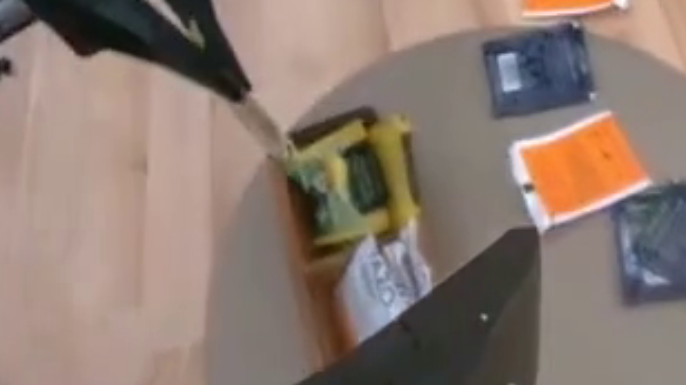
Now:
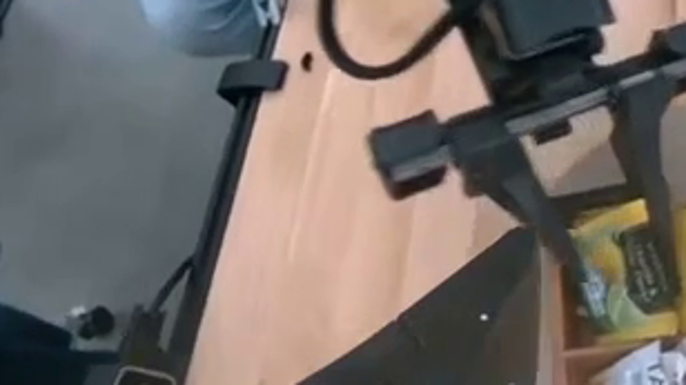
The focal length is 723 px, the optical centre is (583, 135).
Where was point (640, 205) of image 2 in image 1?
[358, 125]
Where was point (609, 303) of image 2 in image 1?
[331, 208]
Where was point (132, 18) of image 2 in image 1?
out of view
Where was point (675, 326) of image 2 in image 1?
[387, 219]
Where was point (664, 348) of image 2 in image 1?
[384, 240]
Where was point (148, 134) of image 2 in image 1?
out of view
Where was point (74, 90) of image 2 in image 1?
out of view
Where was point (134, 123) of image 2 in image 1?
out of view
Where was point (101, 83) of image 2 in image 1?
out of view
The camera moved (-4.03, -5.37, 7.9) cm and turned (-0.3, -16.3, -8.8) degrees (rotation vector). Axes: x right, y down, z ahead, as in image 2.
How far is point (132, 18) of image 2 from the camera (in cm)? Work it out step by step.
In image 1: out of view, so can't triangulate
Estimated depth ≈ 196.5 cm
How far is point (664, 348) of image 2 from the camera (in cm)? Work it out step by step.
In image 1: (384, 240)
Lens distortion: small
Without the rotation = (384, 240) rotated by (0.3, 16.3, 8.8) degrees = (581, 217)
Parallax in y = 217 − 348 = -131 px
Pixels from centre = 217 − 135 = 82 px
Depth = (focal length × move down − pixels from centre × move ahead) / parallax = (723 × (-5.37) − 82 × 7.9) / (-131) = (-3882.51 − 647.8) / (-131) = -4530.31 / (-131) = 34.6 cm
